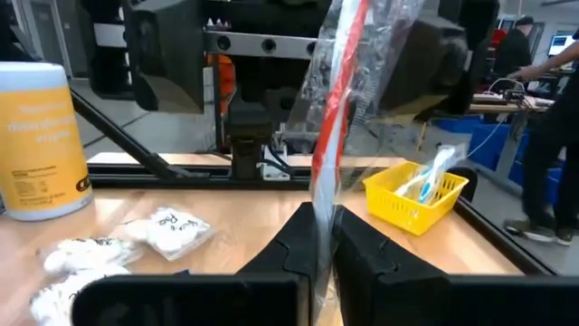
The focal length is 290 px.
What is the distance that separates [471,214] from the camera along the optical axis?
45.9 cm

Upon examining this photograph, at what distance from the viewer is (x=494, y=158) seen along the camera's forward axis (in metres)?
2.799

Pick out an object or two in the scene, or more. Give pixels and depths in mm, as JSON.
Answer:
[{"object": "plastic-wrapped toothbrush", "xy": [332, 100], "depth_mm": 90}]

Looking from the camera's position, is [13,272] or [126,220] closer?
[13,272]

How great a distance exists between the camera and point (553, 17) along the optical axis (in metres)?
4.281

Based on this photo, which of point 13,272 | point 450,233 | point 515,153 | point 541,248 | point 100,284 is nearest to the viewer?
point 100,284

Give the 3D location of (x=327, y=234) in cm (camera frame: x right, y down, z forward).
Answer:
(1.1, 2.1, 8.9)

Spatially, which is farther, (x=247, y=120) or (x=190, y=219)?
(x=247, y=120)

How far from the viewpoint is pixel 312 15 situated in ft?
0.443

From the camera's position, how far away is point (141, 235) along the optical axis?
0.361m

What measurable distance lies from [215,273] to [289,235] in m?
0.310

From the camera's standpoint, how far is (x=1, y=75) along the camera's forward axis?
13.88 inches

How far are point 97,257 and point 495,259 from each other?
0.482 meters

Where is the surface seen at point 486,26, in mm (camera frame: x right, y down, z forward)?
(87, -61, 129)

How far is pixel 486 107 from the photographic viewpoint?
2127 millimetres

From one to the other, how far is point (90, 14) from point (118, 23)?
0.011 meters

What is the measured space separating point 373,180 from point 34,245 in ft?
1.575

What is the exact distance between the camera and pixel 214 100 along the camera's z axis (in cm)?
261.0
